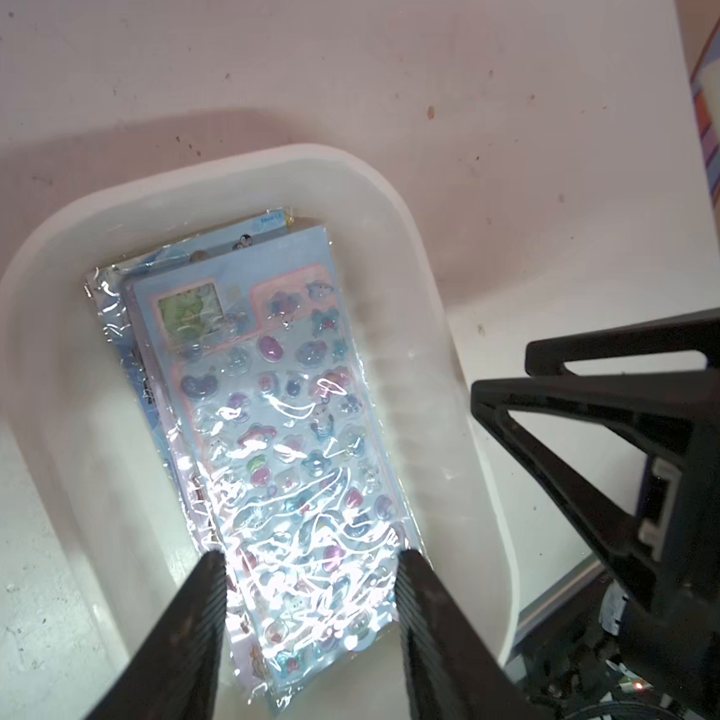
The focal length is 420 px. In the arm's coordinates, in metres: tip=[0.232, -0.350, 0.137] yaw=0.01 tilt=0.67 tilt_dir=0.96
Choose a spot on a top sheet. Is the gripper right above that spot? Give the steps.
Top sheet: at (277, 426)
Going straight down, the gripper lands at: (207, 467)
Error right in the image ≈ 0.034 m
Error up in the image ≈ 0.016 m
Image right, in the arm's axes = (cos(yaw), sin(yaw)) = (cos(0.01), sin(0.01)) = (1.000, 0.010)
Image up, in the arm's axes = (-sin(yaw), cos(yaw)) = (-0.010, 1.000)
Move = error right × image right + error up × image up = 0.034 × (1.000, 0.010) + 0.016 × (-0.010, 1.000) = (0.034, 0.016) m
Target = tip + move = (0.232, -0.350) + (0.034, 0.016) = (0.266, -0.334) m
Distance to move = √(0.034² + 0.016²) = 0.038 m
Lined up (within 0.02 m)? 0.038 ≥ 0.02, so no
